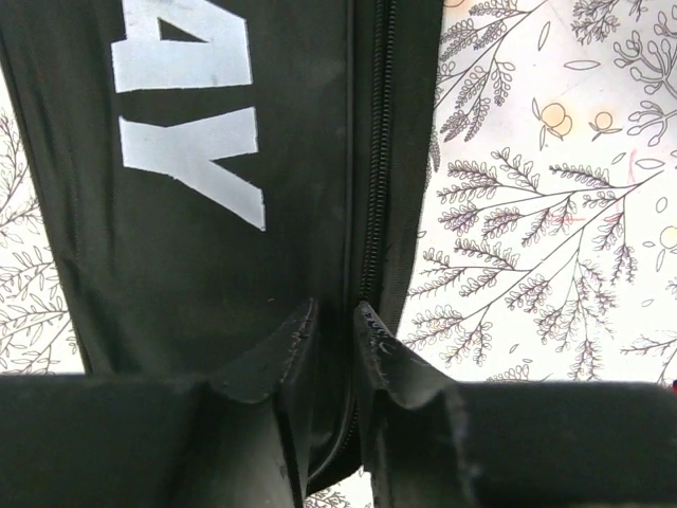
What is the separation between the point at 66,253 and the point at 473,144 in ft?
0.521

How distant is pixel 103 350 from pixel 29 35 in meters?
0.115

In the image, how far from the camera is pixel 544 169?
0.524ft

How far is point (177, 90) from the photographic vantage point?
0.147m

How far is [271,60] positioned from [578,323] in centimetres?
15.7

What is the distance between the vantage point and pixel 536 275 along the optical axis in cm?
16.4

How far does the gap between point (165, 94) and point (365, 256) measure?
93 millimetres

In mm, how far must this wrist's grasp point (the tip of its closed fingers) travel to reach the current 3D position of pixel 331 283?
13

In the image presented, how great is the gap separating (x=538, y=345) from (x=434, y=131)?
9.5 centimetres

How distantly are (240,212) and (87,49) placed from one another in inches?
3.05

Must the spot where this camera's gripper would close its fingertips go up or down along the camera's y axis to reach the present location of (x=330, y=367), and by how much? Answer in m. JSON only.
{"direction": "down", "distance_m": 0.024}

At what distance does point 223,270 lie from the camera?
0.511ft

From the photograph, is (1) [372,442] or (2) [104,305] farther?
(2) [104,305]

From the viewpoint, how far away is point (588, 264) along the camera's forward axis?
0.164 metres

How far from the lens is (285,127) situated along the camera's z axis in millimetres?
151

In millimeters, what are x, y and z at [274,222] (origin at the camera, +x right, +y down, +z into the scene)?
(-24, -13, 155)

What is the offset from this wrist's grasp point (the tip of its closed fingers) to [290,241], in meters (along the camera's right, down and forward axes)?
(-0.017, -0.025, 0.006)

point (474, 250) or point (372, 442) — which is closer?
point (372, 442)

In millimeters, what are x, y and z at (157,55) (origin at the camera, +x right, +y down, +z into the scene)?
(-65, -72, 146)

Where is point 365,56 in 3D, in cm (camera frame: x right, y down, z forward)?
(0.9, -7.3, 14.9)

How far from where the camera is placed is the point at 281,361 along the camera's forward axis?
9.0 centimetres

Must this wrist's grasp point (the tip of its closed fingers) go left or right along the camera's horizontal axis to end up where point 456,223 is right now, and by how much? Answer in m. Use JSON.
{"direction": "right", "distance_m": 0.047}

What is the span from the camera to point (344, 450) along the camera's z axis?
16.5 centimetres

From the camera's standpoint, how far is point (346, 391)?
0.536 ft

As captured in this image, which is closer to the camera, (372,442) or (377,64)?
(372,442)
